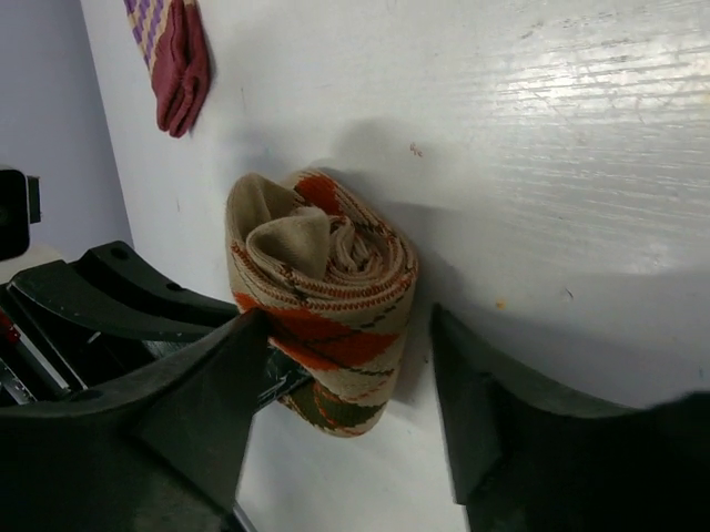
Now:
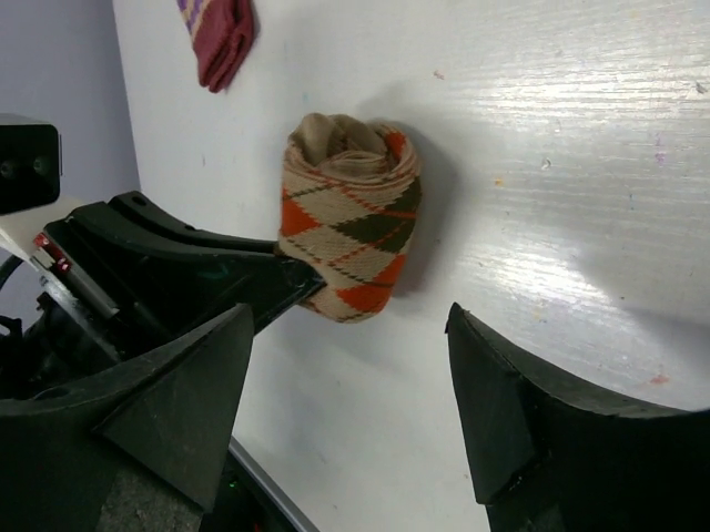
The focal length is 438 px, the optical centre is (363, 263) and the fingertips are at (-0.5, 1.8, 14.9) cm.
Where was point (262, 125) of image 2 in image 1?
[228, 177]
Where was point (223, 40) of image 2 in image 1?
[175, 82]
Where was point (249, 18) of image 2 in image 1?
[201, 56]
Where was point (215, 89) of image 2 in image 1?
[177, 133]
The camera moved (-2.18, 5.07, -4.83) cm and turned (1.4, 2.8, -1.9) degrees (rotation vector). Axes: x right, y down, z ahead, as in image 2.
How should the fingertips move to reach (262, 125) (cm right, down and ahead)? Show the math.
Same point in image 1: (228, 177)
Lens distortion: small
With the camera's turn undone = (228, 177) rotated by (-1.4, -2.8, 1.9) degrees = (208, 182)
Parallax in y = 182 - 125 = 57 px
Pixels from centre = 182 - 263 = -81 px
Depth = (focal length × move down - pixels from centre × move ahead) / parallax = (438 × 5.07 - (-81) × (-4.83)) / 57 = (2220.66 - 391.23) / 57 = 1829.43 / 57 = 32.1 cm
Right of the camera = (x - centre x) × depth / focal length = (262 - 363) × 32.1 / 438 = -7.4 cm
Down from the camera = (y - centre y) × depth / focal length = (125 - 263) × 32.1 / 438 = -10.1 cm
From the fingertips = (right, down, depth) - fingertips = (-7.4, -10.1, 32.1) - (-0.5, 1.8, 14.9) = (-6.9, -11.9, 17.2) cm
Between the fingers? no
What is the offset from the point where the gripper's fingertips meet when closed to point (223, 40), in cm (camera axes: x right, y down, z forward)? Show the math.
Same point in image 1: (175, 82)
Lens distortion: small
With the camera's turn undone = (175, 82) rotated by (-1.4, -2.8, 1.9) degrees = (157, 84)
Parallax in x = 157 - 223 = -66 px
Pixels from centre = 157 - 363 = -206 px
Depth = (focal length × move right - pixels from centre × move ahead) / parallax = (438 × (-2.18) - (-206) × (-4.83)) / (-66) = (-954.84 - 994.98) / (-66) = -1949.82 / (-66) = 29.5 cm
Right of the camera ≈ -9.6 cm
Down from the camera ≈ -15.2 cm
From the fingertips = (right, down, depth) - fingertips = (-9.6, -15.2, 29.5) - (-0.5, 1.8, 14.9) = (-9.1, -17.0, 14.6) cm
Between the fingers? no
